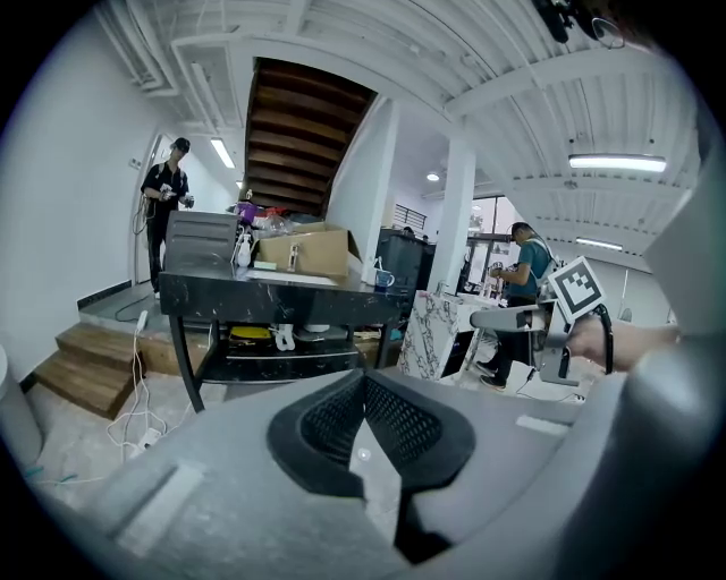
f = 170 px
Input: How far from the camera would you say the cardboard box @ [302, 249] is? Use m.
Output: 1.02 meters
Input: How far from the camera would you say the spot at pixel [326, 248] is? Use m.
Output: 1.06 meters
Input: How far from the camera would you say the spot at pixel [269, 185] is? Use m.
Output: 2.20 meters
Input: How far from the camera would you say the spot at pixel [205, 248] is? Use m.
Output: 0.86 meters
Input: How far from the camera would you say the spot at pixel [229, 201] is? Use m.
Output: 2.90 meters
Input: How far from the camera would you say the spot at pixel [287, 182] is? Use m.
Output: 2.14 meters
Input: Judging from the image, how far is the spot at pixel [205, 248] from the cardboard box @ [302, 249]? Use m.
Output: 0.65 meters
